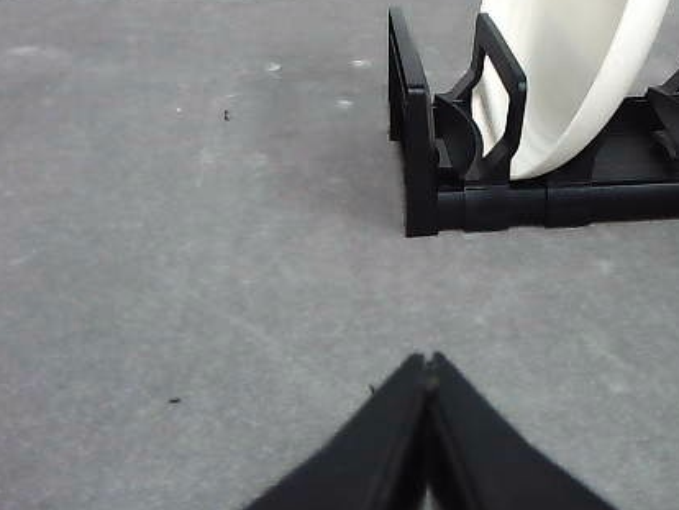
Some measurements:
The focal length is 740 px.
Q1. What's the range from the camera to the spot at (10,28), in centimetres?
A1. Roughly 62.4 centimeters.

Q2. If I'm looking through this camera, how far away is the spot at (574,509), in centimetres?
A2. Estimated at 7.8 centimeters.

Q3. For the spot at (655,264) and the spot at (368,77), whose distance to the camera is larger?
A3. Looks like the spot at (368,77).

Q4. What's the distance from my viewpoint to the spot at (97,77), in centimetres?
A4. 53.7 centimeters, roughly.

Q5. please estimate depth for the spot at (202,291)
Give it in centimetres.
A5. The depth is 33.9 centimeters.

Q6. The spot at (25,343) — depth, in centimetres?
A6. 31.7 centimeters.

